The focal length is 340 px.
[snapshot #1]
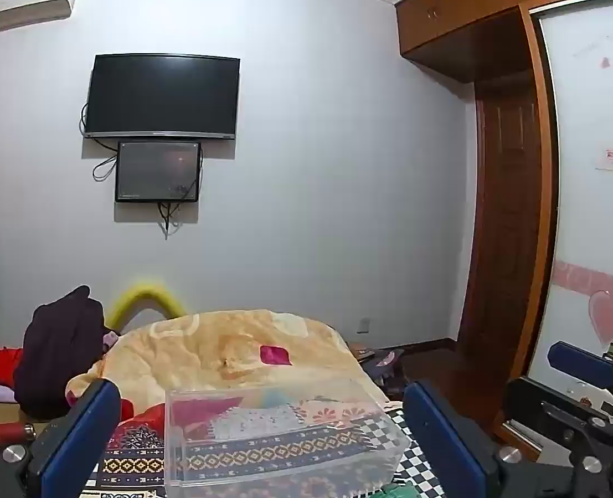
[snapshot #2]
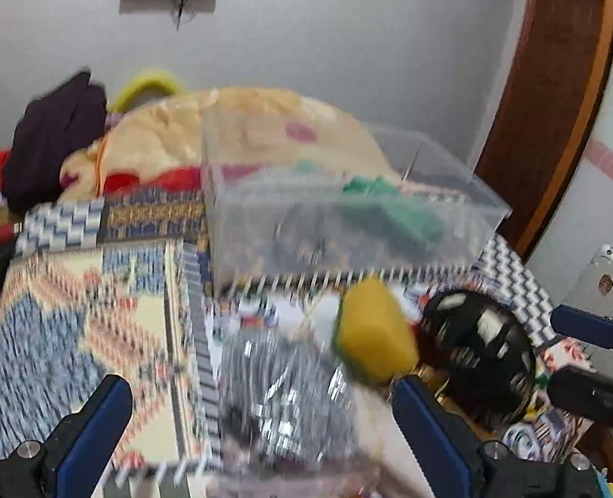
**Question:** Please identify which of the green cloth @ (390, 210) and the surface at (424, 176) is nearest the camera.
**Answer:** The green cloth @ (390, 210)

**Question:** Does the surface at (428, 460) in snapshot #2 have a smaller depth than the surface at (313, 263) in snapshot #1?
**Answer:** Yes

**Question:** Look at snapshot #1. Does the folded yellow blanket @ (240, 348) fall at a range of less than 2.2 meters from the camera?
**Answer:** Yes

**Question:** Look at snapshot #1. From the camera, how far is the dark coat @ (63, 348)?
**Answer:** About 0.71 meters

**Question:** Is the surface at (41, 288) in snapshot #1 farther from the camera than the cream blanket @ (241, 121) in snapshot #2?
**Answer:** Yes

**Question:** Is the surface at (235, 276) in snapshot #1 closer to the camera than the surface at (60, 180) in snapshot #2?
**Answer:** No

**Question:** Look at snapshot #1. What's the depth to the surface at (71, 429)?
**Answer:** About 0.07 meters

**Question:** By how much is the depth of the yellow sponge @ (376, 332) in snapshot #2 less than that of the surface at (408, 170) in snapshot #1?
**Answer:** 1.93 meters

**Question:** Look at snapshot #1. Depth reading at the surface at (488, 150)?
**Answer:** About 2.16 meters

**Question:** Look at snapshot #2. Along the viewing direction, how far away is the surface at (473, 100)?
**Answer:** About 2.00 meters

